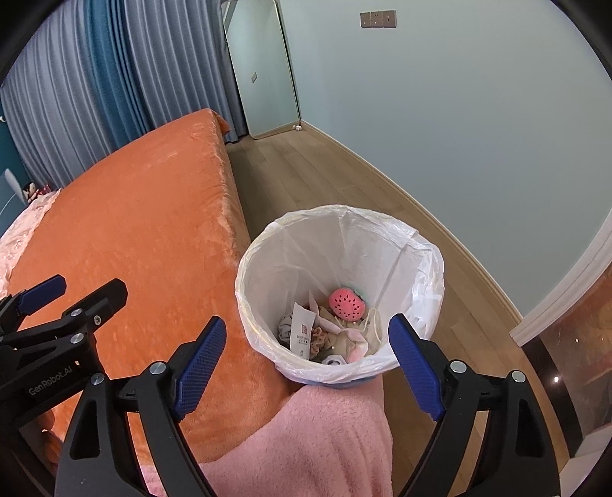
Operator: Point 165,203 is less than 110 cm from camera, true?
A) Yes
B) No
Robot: A
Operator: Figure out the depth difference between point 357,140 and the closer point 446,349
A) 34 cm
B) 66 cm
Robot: B
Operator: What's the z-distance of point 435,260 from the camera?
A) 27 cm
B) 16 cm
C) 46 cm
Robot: A
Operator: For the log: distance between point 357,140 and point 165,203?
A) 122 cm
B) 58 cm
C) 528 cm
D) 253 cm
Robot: A
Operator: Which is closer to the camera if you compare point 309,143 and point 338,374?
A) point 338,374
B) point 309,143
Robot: A
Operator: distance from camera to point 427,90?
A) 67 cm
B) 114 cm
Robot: A
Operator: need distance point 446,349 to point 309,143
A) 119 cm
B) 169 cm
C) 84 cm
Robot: B
